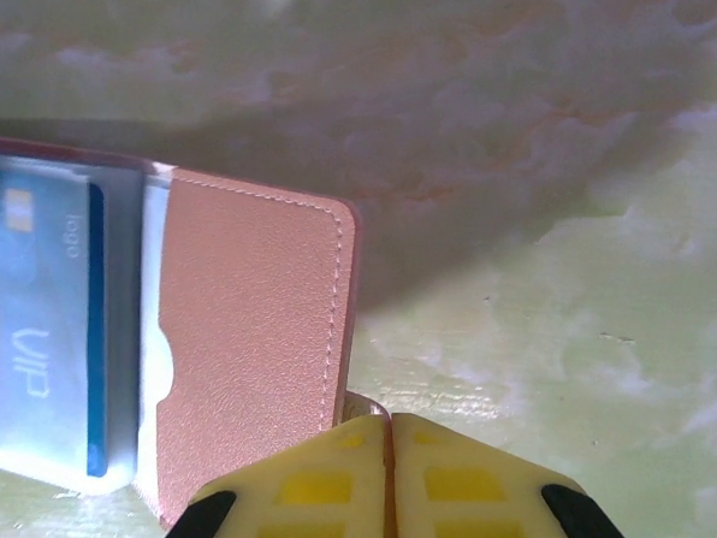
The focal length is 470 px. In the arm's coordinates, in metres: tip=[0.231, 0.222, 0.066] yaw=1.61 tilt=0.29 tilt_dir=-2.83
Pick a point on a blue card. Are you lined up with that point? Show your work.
Blue card: pixel (40, 327)
Where the gripper would land: (401, 345)
Offset right in the image: about -0.099 m
Offset up in the image: about 0.013 m
Image right, in the arm's axes = (cos(yaw), sin(yaw)) = (cos(1.61), sin(1.61)) = (-0.039, 0.999)
Image up, in the arm's axes = (-sin(yaw), cos(yaw)) = (-0.999, -0.039)
Move = offset right * image right + offset up * image up = -0.099 * (-0.039, 0.999) + 0.013 * (-0.999, -0.039) = (-0.009, -0.099) m
Goal = tip + move = (0.231, 0.222) + (-0.009, -0.099) = (0.222, 0.123) m
Distance to move = sqrt((-0.009)^2 + (-0.099)^2) = 0.099 m
Lined up (within 0.02 m)? 0.099 >= 0.02, so no
